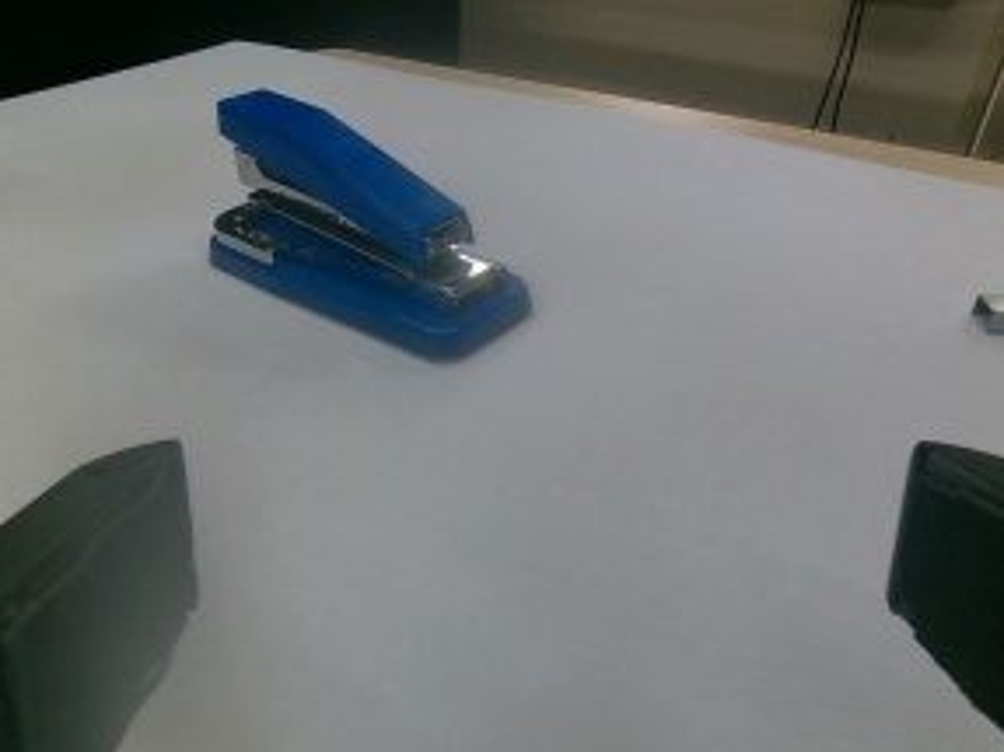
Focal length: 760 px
The width across the blue stapler works out to 0.056 metres.
The camera depth at the blue stapler is 0.268 metres.
